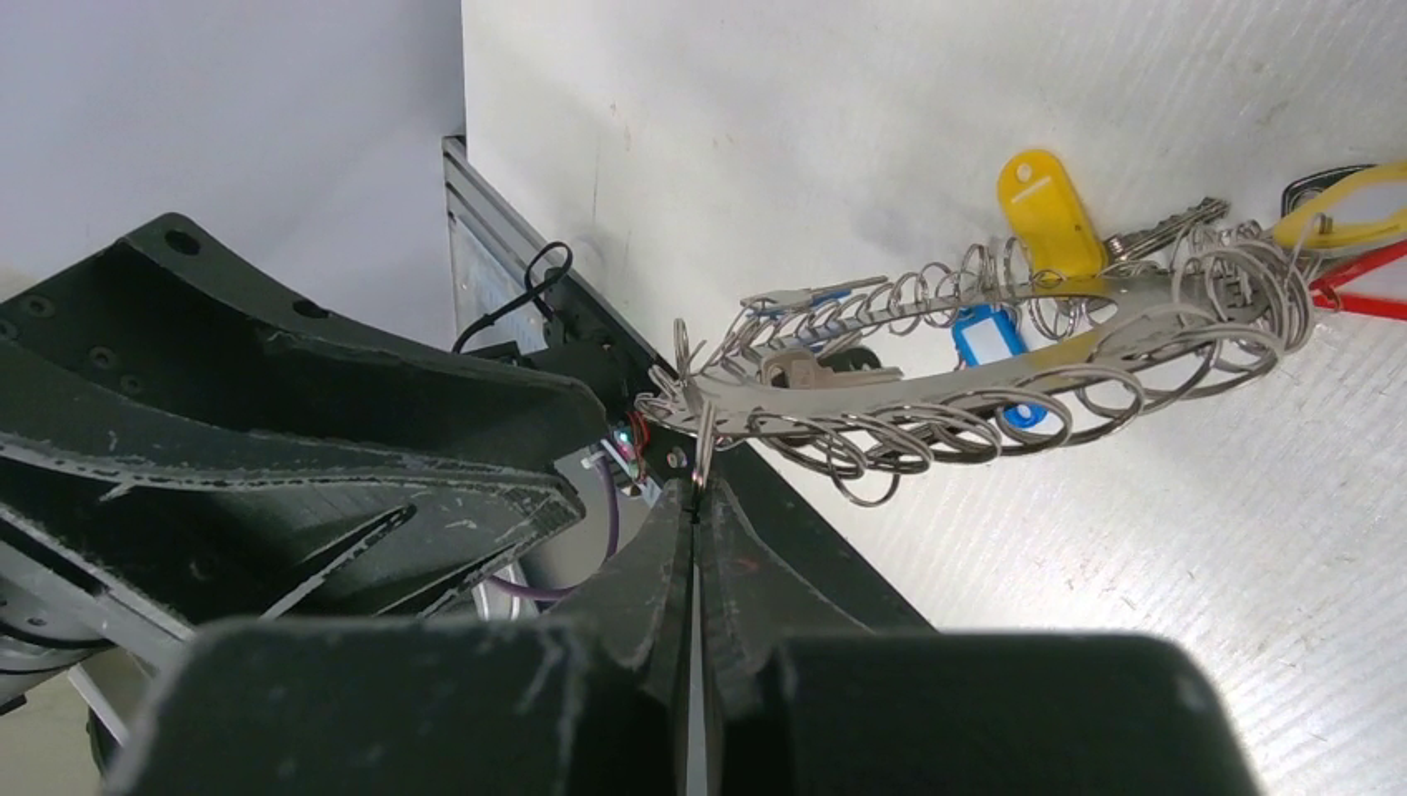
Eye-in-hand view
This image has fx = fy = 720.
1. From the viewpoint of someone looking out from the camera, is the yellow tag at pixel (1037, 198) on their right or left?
right
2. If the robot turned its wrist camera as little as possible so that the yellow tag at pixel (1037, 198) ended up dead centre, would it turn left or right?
right
